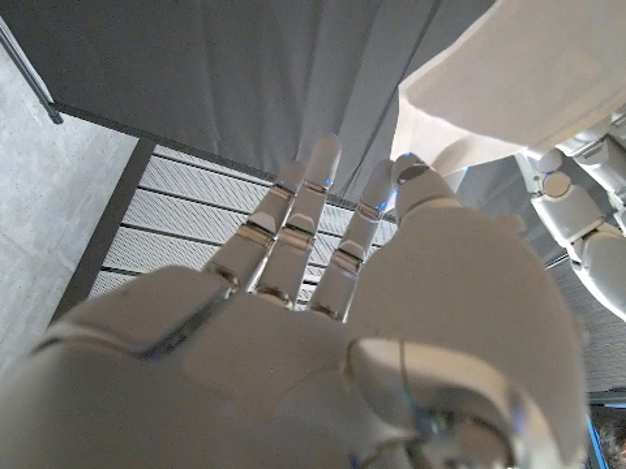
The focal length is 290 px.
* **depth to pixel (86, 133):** 1127 millimetres
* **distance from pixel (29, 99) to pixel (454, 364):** 1172 millimetres
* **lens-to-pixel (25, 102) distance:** 852 millimetres
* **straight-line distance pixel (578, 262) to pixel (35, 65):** 977 millimetres
